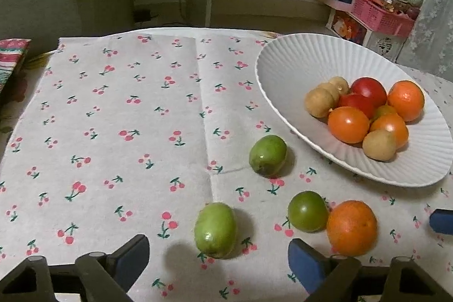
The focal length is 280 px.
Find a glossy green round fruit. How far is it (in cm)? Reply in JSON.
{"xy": [215, 232], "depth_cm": 16.2}
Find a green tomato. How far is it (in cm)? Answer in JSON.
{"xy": [267, 154], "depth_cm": 20.1}
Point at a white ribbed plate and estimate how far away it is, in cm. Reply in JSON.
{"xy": [293, 63], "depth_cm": 26.3}
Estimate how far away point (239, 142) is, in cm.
23.0
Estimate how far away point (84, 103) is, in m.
0.25
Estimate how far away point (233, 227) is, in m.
0.17
